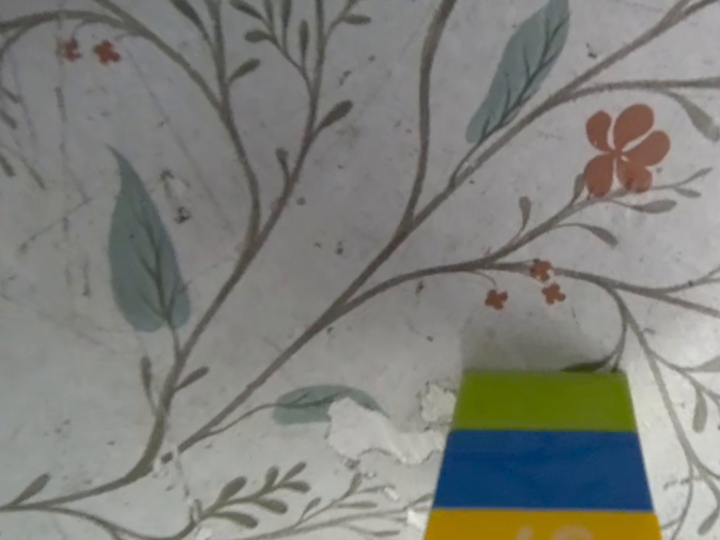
1. distance the spot at (13, 20) and the spot at (582, 252)
Options: 0.098 meters | 0.203 meters
0.098 meters
2. Which has the larger distance to the camera, the spot at (582, 252) or the spot at (267, 346)?
Options: the spot at (267, 346) | the spot at (582, 252)
the spot at (267, 346)
3. Determine the distance from the spot at (267, 346) to the spot at (544, 160).
Options: 0.060 meters | 0.019 meters | 0.010 meters | 0.034 meters
0.060 meters
4. what is distance of the spot at (619, 15) to the camera
Options: 0.105 meters | 0.171 meters | 0.451 meters | 0.278 meters
0.105 meters
5. Please tell me the depth of the spot at (13, 20) as seen from the camera.
Options: 0.133 meters | 0.047 meters | 0.028 meters | 0.079 meters
0.133 meters
